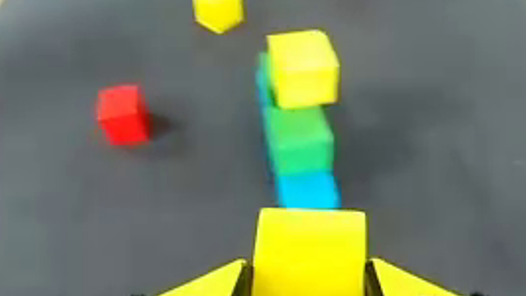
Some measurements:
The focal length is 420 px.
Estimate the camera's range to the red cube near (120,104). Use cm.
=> 27.0 cm
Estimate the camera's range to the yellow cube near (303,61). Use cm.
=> 21.8 cm
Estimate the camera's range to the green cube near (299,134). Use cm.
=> 22.2 cm
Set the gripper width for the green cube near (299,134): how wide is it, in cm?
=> 3.4 cm
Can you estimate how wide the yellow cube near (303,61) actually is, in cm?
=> 3.6 cm
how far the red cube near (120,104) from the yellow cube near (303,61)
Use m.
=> 0.143 m
